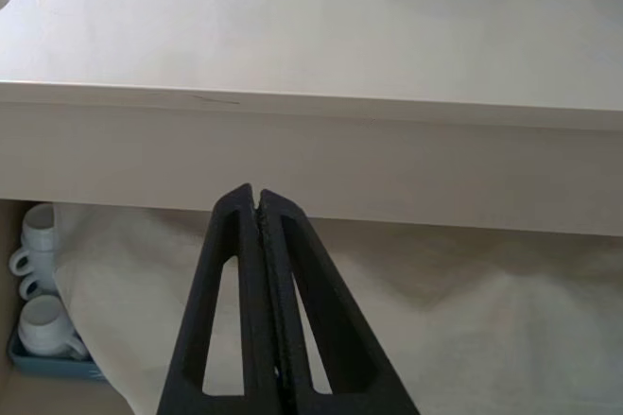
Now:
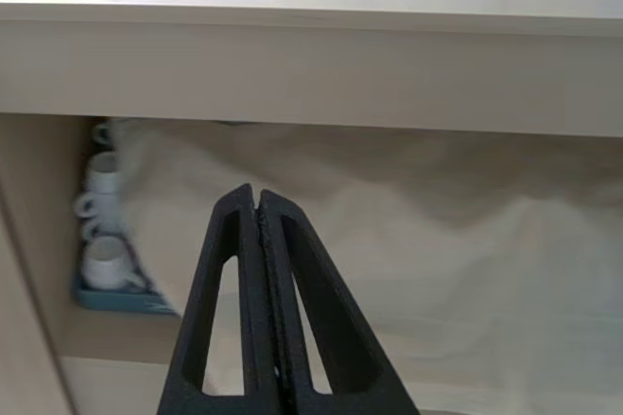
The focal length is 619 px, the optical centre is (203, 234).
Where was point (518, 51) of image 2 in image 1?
[479, 142]
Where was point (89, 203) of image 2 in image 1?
[24, 260]
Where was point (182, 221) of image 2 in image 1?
[122, 287]
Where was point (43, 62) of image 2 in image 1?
out of view
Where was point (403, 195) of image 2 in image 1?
[366, 265]
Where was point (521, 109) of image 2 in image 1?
[486, 203]
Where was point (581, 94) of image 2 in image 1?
[558, 189]
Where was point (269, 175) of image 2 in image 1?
hidden
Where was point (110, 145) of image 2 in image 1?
hidden
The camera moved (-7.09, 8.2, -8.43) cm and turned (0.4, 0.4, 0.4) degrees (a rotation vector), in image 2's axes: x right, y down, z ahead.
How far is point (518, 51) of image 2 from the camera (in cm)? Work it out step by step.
In image 1: (479, 142)
Lens distortion: small
With the camera's turn undone = (479, 142) rotated by (-0.4, -0.4, -0.4) degrees = (473, 145)
Disparity in y = 145 − 51 = 94 px
Pixels from centre = 145 − 234 = -89 px
Depth = (focal length × move down − pixels from centre × move ahead) / disparity = (619 × 8.2 − (-89) × (-8.43)) / 94 = (5075.8 − 750.27) / 94 = 4325.53 / 94 = 46.0 cm
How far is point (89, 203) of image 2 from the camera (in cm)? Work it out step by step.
In image 1: (24, 260)
Lens distortion: small
With the camera's turn undone = (24, 260) rotated by (-0.4, -0.4, -0.4) degrees = (19, 266)
Disparity in x = 19 − 89 = -70 px
Pixels from centre = 19 − 203 = -184 px
Depth = (focal length × move right − pixels from centre × move ahead) / disparity = (619 × (-7.09) − (-184) × (-8.43)) / (-70) = (-4388.71 − 1551.12) / (-70) = -5939.83 / (-70) = 84.9 cm
